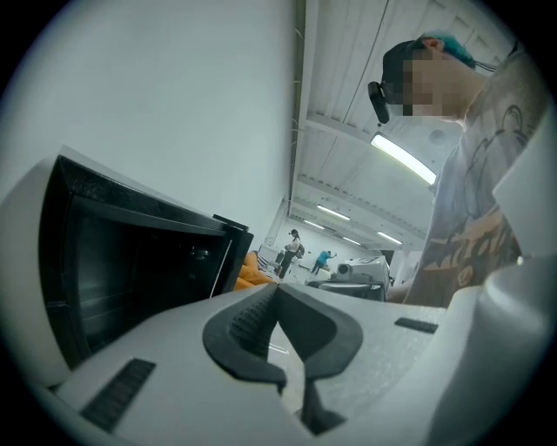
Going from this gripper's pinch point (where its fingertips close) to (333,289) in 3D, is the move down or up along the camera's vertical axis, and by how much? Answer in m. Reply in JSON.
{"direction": "down", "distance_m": 0.041}

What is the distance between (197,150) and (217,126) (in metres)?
0.169

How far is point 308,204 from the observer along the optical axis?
4.446 meters

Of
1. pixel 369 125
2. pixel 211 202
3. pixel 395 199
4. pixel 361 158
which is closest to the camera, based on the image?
pixel 211 202

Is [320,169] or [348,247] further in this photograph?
[348,247]

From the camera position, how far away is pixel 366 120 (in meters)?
1.243

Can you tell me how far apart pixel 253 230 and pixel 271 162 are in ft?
3.320

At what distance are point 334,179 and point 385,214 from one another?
1.846m

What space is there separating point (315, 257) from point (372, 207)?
2.841 m

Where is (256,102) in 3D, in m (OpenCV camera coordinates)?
(-0.146, -0.823, 0.713)

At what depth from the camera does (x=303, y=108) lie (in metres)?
1.320

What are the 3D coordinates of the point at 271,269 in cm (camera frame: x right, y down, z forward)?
(-11.0, 92.7, 247.0)

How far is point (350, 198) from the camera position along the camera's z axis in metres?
3.168

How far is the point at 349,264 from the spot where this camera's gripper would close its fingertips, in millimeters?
155

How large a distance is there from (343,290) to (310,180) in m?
3.389

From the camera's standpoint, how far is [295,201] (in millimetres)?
4465

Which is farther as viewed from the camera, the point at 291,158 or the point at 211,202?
the point at 291,158

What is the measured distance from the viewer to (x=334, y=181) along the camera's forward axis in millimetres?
2932

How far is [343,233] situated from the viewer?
484.5 cm

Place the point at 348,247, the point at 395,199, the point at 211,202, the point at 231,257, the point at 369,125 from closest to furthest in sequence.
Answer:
1. the point at 231,257
2. the point at 211,202
3. the point at 369,125
4. the point at 395,199
5. the point at 348,247

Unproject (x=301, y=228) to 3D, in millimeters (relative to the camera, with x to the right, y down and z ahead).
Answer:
(945, 262, 5126)

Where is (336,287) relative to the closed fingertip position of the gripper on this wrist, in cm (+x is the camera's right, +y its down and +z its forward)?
(7.5, 3.8, 5.5)

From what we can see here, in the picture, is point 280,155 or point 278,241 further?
point 278,241

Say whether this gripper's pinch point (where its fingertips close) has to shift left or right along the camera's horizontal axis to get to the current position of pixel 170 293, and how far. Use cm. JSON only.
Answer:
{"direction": "left", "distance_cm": 35.2}

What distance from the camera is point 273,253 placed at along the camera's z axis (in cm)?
326.0

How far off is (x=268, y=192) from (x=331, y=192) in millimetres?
1985

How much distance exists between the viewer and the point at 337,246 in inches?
198.41
